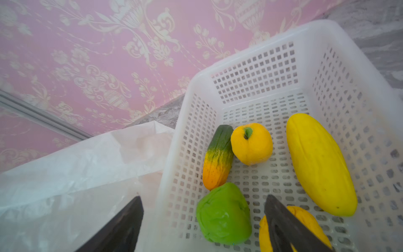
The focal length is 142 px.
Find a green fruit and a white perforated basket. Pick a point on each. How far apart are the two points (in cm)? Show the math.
Green fruit: at (225, 214), depth ≈ 18.0 cm
White perforated basket: at (261, 72), depth ≈ 28.9 cm
Offset across the image ≈ 22.6 cm
Depth offset = 28.9 − 18.0 = 10.9 cm
Distance = √(offset across the image² + depth offset²) = √(22.6² + 10.9²) = 25.1 cm
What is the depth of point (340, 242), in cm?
16.1
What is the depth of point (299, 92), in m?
0.287
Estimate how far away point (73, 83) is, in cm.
51.5
